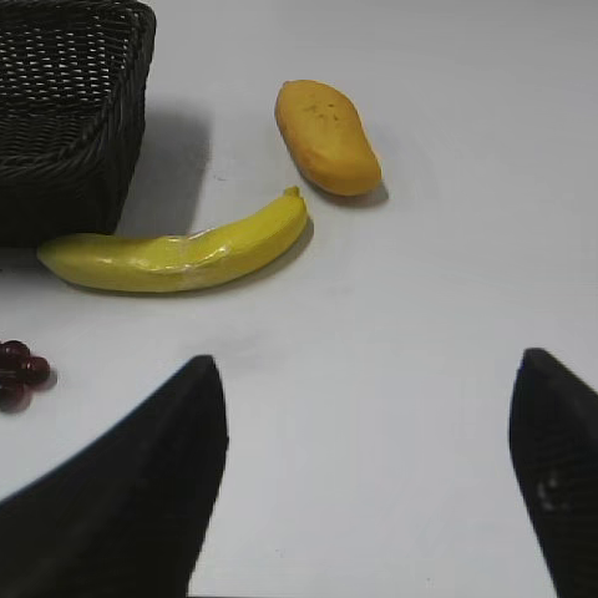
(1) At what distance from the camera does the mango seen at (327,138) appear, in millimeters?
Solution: 441 mm, roughly.
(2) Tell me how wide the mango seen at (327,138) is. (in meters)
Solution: About 0.058 m across.
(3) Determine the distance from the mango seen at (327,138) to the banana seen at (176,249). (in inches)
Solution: approx 5.2 in
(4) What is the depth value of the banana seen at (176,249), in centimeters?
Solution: The camera is 38.9 cm from the banana seen at (176,249).
